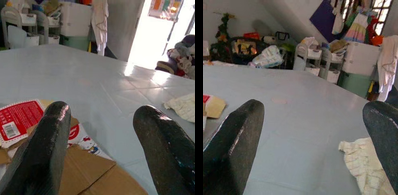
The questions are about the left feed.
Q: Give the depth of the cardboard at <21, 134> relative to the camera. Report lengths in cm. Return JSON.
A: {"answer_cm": 24.2}
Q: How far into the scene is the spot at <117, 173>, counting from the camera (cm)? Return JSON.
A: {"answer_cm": 21.3}
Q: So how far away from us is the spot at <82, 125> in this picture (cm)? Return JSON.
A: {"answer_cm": 29.4}
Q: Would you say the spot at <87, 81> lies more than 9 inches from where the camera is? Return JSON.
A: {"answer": true}
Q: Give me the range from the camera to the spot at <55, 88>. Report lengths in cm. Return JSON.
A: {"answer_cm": 40.9}
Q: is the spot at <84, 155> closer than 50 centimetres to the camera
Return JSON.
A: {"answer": true}
